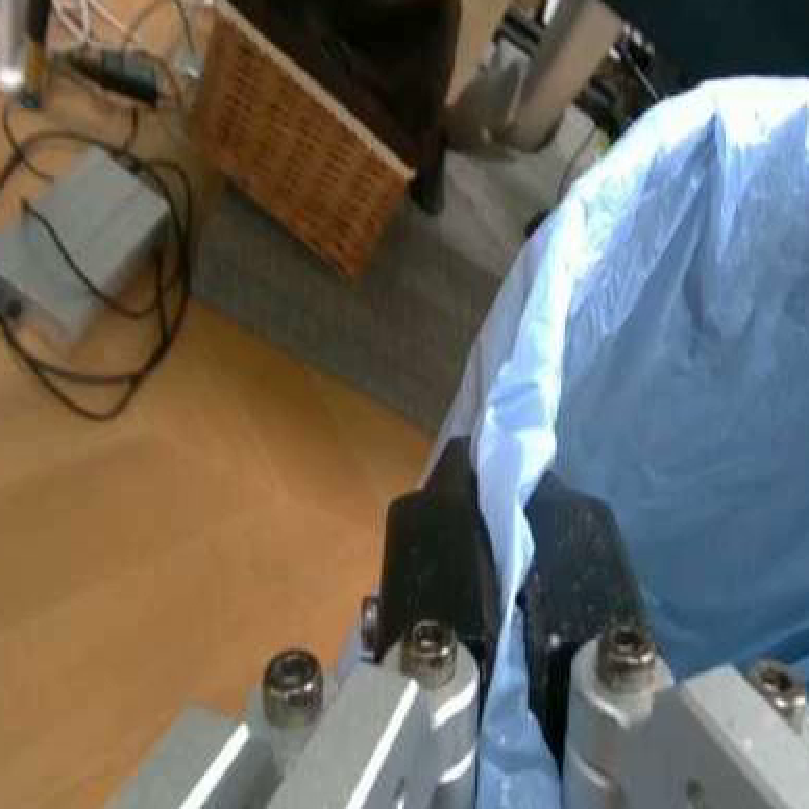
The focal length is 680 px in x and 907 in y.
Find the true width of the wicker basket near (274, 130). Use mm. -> Best guess: 188 millimetres.
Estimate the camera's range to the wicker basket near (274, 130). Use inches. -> Close to 37.8 inches.
